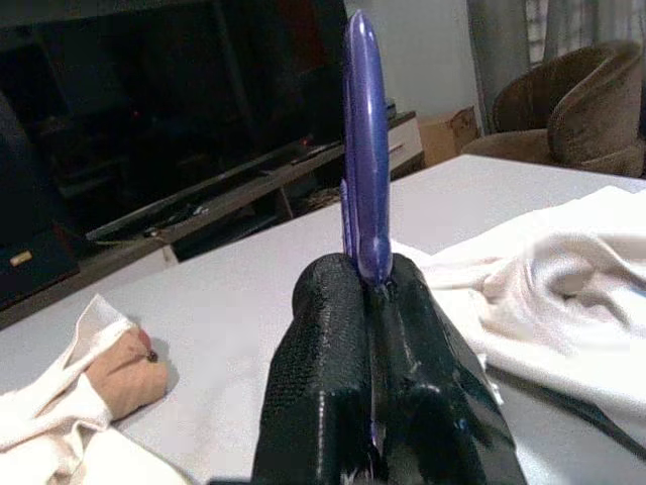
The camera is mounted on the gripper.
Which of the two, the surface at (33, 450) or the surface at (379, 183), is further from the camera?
The surface at (33, 450) is farther.
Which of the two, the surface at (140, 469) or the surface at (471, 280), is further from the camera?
The surface at (471, 280) is farther.
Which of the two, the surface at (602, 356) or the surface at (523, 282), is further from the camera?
The surface at (523, 282) is farther.
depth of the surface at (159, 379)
It's roughly 15.0 inches from the lens.
